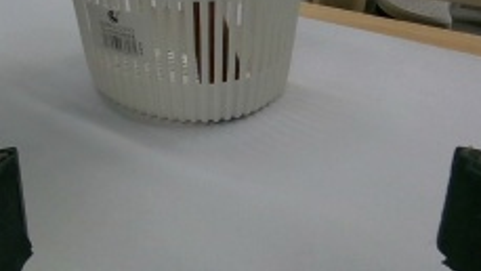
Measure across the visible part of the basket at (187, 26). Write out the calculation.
True span ≈ 13.6 cm
Edges: (77, 19), (294, 21)
Apparent span = √((294 − 77)² + (21 − 19)²) = 217 px
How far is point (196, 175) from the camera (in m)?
0.254
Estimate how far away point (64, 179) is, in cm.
25.4
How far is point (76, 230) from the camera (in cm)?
22.3
